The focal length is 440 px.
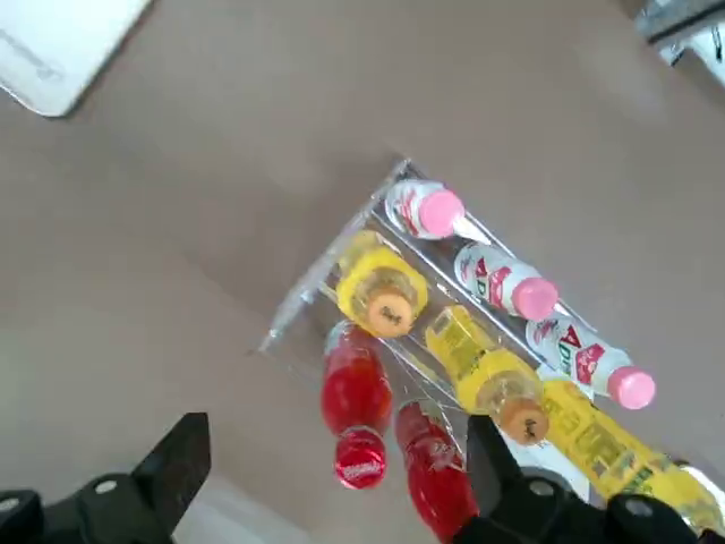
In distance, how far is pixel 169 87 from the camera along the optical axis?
536mm

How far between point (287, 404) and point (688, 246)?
60.0cm

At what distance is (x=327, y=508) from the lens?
0.655 m

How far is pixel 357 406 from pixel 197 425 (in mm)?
165

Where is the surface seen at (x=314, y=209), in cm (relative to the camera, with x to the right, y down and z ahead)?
(-6.5, -9.0, 57.2)

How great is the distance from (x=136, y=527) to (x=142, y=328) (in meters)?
0.577

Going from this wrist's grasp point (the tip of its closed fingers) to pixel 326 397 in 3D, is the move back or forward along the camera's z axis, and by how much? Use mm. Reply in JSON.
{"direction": "forward", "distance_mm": 146}

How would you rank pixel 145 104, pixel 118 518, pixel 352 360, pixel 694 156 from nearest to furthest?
pixel 118 518, pixel 352 360, pixel 145 104, pixel 694 156

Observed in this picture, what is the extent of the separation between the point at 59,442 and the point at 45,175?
372 mm

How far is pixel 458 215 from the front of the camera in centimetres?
38.3

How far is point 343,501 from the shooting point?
25.76 inches

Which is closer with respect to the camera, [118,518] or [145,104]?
[118,518]

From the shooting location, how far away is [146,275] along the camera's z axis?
0.578 meters

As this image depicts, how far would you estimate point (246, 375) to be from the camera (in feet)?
2.003

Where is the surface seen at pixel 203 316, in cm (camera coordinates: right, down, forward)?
(-21.7, 5.2, 59.2)

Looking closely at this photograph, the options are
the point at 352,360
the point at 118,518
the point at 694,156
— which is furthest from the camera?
the point at 694,156

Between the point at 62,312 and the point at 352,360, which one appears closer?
the point at 352,360

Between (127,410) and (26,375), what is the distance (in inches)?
5.57

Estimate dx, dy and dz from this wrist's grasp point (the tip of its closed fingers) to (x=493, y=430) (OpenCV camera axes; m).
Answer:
(0.045, -0.008, -0.032)

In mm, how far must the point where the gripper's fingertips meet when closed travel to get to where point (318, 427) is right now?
505

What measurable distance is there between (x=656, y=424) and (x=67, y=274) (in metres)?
0.861

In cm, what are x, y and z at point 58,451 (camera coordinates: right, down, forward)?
(-43.7, 24.7, 62.1)

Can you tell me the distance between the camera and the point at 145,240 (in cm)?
57.0

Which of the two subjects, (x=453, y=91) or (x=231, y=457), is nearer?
(x=453, y=91)

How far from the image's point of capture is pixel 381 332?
0.934ft

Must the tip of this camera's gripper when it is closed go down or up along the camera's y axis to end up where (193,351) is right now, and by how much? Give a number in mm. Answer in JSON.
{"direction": "down", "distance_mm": 50}

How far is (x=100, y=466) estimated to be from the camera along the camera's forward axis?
2.061 feet
